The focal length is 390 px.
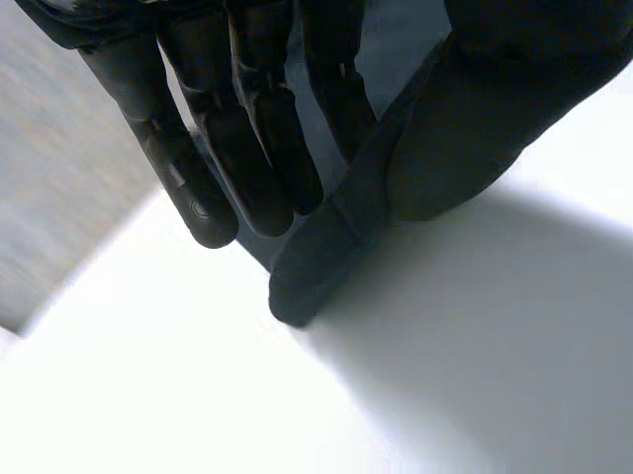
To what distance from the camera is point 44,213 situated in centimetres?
55.4

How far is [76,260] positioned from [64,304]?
92 mm

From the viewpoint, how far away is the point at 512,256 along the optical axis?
0.739ft

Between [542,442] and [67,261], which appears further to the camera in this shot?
[67,261]

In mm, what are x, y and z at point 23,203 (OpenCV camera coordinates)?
(-413, -51, 540)

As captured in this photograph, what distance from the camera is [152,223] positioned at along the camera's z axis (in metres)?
0.519

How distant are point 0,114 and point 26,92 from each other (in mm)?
43

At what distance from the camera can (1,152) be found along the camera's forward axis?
511mm

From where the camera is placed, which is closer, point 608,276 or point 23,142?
point 608,276

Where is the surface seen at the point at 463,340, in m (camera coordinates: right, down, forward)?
(0.080, 0.055, 0.213)

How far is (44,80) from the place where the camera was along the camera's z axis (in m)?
0.503

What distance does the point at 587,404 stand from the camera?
6.86 inches

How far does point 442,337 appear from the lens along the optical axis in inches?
8.70

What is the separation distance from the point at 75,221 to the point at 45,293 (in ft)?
0.412

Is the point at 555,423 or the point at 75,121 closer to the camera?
the point at 555,423

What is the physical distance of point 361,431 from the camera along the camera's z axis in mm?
217

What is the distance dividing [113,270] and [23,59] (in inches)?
11.39

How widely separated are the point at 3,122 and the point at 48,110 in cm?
5.6

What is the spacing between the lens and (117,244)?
55.6 centimetres

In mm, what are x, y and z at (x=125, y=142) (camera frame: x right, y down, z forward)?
(-281, -143, 563)

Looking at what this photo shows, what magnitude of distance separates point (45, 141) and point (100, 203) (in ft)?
0.351
